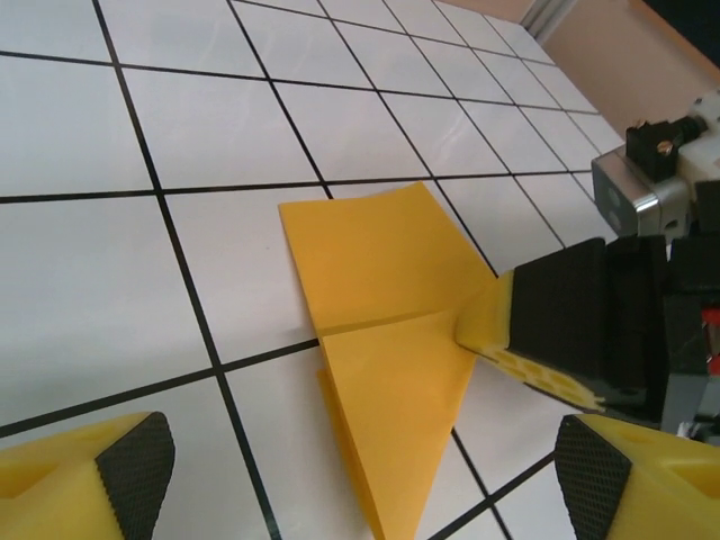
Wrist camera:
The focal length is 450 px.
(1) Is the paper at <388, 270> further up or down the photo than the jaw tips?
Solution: Up.
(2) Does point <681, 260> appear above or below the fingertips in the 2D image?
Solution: Above.
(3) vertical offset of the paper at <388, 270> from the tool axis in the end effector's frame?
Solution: 4.5 cm down.
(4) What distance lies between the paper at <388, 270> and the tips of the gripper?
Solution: Approx. 17.6 cm.
